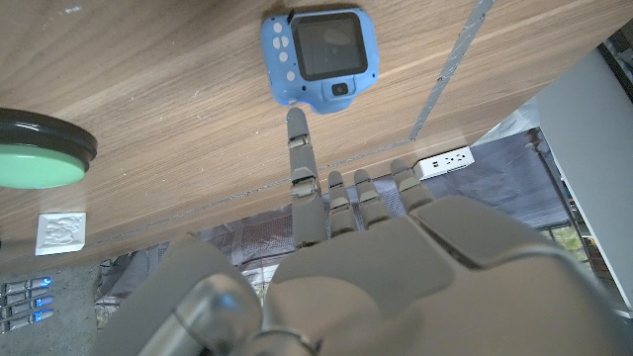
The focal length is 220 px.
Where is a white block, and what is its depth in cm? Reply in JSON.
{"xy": [59, 232], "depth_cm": 36.3}
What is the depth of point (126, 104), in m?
0.192
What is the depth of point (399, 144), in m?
0.462
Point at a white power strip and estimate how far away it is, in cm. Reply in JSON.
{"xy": [443, 160], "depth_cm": 61.0}
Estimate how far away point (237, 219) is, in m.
0.773
